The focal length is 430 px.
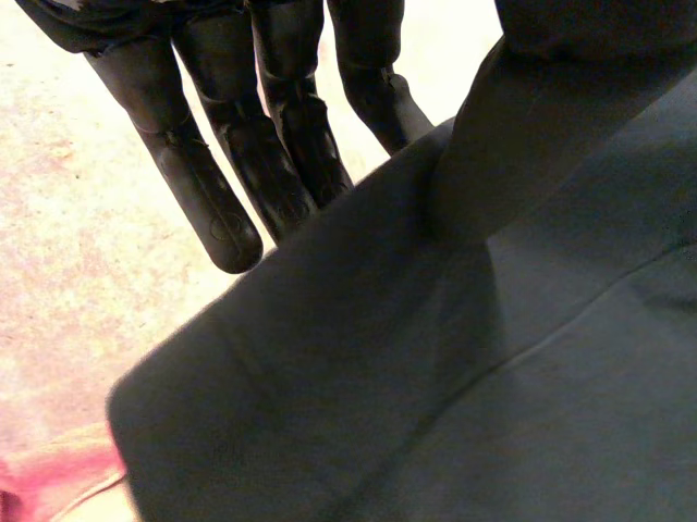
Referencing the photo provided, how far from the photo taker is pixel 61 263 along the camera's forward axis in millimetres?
574

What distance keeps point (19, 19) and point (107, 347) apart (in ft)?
1.43

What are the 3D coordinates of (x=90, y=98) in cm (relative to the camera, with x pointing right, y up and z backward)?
(-34.3, 22.1, -56.1)

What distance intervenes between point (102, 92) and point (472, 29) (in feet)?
2.05

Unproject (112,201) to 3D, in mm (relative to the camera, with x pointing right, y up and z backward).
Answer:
(-328, 87, -588)

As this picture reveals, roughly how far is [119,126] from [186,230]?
0.16m

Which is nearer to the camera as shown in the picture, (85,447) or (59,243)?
(85,447)

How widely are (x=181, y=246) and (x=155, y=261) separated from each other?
4.2cm

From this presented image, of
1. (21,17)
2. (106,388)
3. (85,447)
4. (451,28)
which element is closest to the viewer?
(85,447)

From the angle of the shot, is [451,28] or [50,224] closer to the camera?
[50,224]

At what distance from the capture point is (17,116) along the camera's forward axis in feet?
1.75

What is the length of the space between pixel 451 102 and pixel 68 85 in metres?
0.60

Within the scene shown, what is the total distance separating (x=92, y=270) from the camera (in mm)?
589

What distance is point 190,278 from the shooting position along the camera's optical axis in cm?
64.2

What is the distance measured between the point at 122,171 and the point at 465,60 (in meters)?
0.61

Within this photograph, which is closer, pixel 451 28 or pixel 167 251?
pixel 167 251

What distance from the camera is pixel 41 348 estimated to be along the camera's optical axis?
57.9 cm

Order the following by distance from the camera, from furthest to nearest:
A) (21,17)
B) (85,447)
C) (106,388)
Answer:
(106,388)
(21,17)
(85,447)

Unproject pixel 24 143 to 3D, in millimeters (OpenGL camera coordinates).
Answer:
(-415, 156, -540)

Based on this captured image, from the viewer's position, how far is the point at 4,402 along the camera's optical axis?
57.1 cm

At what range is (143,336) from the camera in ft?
2.06

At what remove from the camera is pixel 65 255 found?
0.57 meters

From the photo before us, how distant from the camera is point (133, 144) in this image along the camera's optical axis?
0.59 meters
